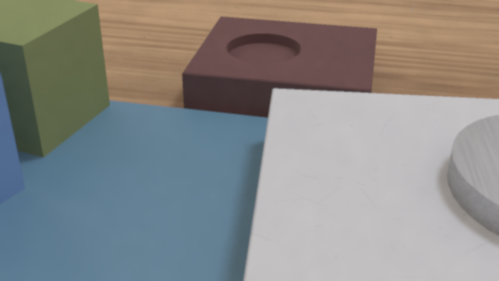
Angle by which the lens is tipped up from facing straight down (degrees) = 59
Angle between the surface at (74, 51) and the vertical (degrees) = 0
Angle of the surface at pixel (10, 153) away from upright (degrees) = 0
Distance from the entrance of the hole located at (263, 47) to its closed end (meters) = 0.004
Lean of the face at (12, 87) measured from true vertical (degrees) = 0
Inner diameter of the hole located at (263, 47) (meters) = 0.030
